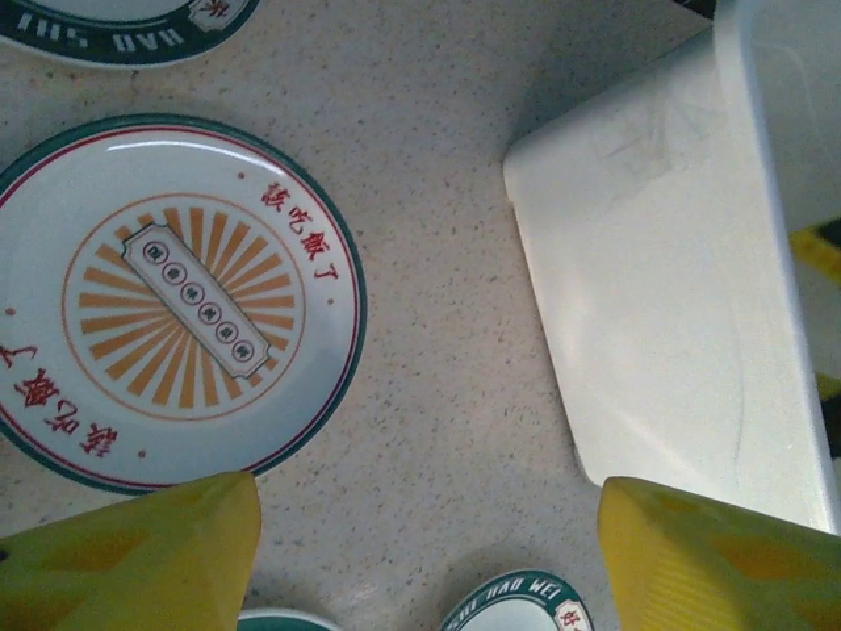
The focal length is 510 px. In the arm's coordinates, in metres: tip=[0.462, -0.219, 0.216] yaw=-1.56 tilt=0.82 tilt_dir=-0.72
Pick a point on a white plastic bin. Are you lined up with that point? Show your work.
White plastic bin: at (670, 264)
Where the gripper would land if it went straight down: (202, 415)
Offset right in the picture ≈ 0.210 m
Offset up in the picture ≈ 0.081 m
Picture right, in the arm's axes = (cos(yaw), sin(yaw)) = (cos(-1.56), sin(-1.56)) = (0.011, -1.000)
Picture up, in the arm's axes = (-sin(yaw), cos(yaw)) = (1.000, 0.011)
Move = offset right × picture right + offset up × picture up = 0.210 × (0.011, -1.000) + 0.081 × (1.000, 0.011) = (0.083, -0.209) m
New position = tip + move = (0.462, -0.219) + (0.083, -0.209) = (0.545, -0.428) m
Distance to move = √(0.083² + (-0.209)²) = 0.225 m
Lined up (within 0.02 m)? 0.225 ≥ 0.02, so no
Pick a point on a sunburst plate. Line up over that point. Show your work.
Sunburst plate: at (178, 303)
Where the gripper would land if it went straight down: (202, 415)
Offset right in the picture ≈ -0.013 m
Offset up in the picture ≈ 0.055 m
Picture right, in the arm's axes = (cos(yaw), sin(yaw)) = (cos(-1.56), sin(-1.56)) = (0.011, -1.000)
Picture up, in the arm's axes = (-sin(yaw), cos(yaw)) = (1.000, 0.011)
Move = offset right × picture right + offset up × picture up = -0.013 × (0.011, -1.000) + 0.055 × (1.000, 0.011) = (0.055, 0.014) m
New position = tip + move = (0.462, -0.219) + (0.055, 0.014) = (0.517, -0.205) m
Distance to move = √(0.055² + 0.014²) = 0.057 m
Lined up already (within 0.02 m)? 0.057 ≥ 0.02, so no
